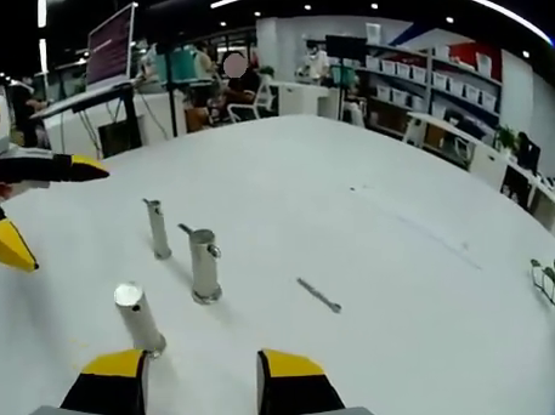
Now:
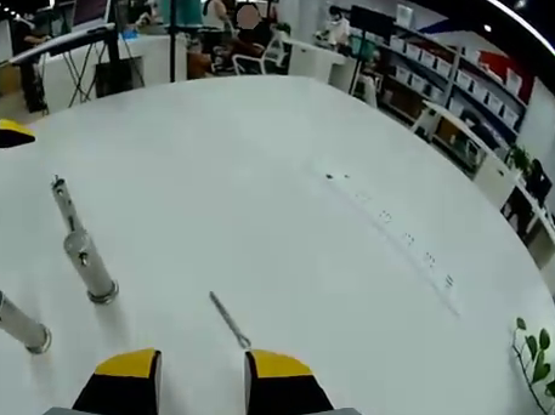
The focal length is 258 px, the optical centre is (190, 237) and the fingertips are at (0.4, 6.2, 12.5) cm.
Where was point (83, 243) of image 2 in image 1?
[212, 237]
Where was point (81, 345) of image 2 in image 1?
[200, 341]
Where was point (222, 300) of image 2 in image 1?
[310, 284]
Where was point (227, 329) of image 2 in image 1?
[325, 308]
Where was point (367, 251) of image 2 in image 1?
[399, 237]
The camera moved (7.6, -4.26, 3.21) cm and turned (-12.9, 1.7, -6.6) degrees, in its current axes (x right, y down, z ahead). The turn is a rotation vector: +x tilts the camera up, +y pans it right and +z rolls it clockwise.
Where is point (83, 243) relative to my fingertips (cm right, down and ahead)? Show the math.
In image 1: (212, 237)
Lens distortion: small
Without the rotation = (212, 237) rotated by (12.9, -1.7, 6.6) degrees = (208, 180)
Parallax in x = 208 − 83 = 125 px
Pixels from centre = 208 − 190 = 18 px
Depth = (focal length × move right − pixels from centre × move ahead) / parallax = (258 × 7.6 − 18 × 3.21) / 125 = (1960.8 − 57.78) / 125 = 1903.02 / 125 = 15.2 cm
Right of the camera ≈ -6.7 cm
Down from the camera ≈ 0.4 cm
From the fingertips = (right, down, depth) − fingertips = (-6.7, 0.4, 15.2) − (0.4, 6.2, 12.5) = (-7.1, -5.8, 2.7) cm
Between the fingers? no
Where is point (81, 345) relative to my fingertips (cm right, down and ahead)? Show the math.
In image 1: (200, 341)
Lens distortion: too large to triangulate
Depth by eye ≈ 16.6 cm
Right of the camera ≈ -8.0 cm
Down from the camera ≈ 8.0 cm
From the fingertips = (right, down, depth) − fingertips = (-8.0, 8.0, 16.6) − (0.4, 6.2, 12.5) = (-8.4, 1.8, 4.1) cm
Between the fingers? no
